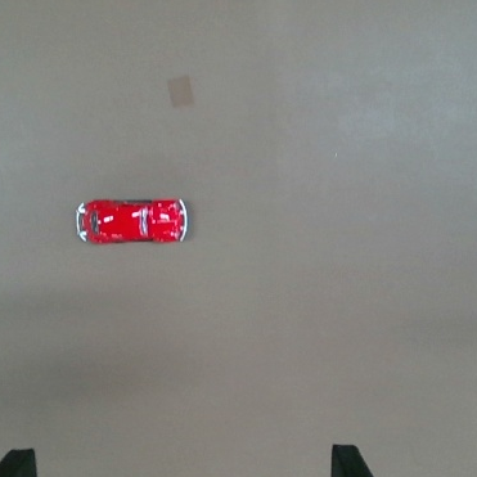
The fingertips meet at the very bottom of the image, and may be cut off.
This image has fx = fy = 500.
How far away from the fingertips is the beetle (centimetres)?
37.5 cm.
